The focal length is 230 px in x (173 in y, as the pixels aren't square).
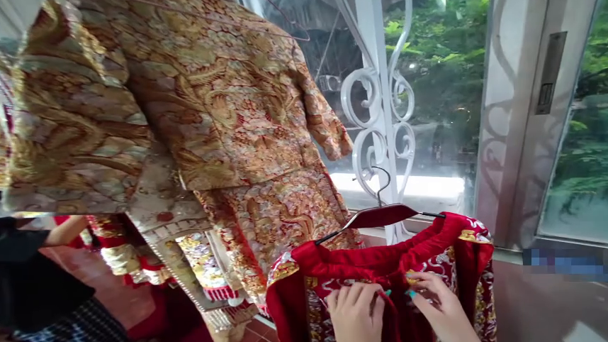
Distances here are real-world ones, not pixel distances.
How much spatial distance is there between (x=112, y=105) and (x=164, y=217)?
285 mm

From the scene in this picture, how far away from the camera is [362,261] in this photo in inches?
15.16

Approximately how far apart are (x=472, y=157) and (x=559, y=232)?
0.355 meters

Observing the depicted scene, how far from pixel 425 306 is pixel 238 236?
418 millimetres

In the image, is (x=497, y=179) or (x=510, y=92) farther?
(x=497, y=179)

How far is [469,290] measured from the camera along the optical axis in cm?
37.9

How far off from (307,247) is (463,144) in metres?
0.532

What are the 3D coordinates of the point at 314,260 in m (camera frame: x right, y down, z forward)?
(0.016, 0.186, 0.348)

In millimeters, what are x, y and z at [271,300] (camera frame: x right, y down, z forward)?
(-50, 270, 358)

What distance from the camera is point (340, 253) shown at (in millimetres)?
396

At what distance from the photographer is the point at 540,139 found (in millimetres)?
413

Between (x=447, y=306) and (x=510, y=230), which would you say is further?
(x=510, y=230)

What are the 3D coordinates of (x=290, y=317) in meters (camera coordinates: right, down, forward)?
(-0.024, 0.331, 0.378)

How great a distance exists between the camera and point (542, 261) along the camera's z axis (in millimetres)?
459

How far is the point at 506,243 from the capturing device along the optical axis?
0.555 meters

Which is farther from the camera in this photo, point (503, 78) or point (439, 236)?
point (503, 78)

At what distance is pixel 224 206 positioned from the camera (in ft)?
1.706

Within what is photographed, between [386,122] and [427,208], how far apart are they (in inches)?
18.38

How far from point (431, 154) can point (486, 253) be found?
0.371 meters

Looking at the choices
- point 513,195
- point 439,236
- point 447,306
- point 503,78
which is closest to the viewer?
point 447,306

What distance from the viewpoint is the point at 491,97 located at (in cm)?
44.7

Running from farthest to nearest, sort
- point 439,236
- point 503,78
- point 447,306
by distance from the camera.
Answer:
point 503,78, point 439,236, point 447,306

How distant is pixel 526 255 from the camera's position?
49.4 centimetres
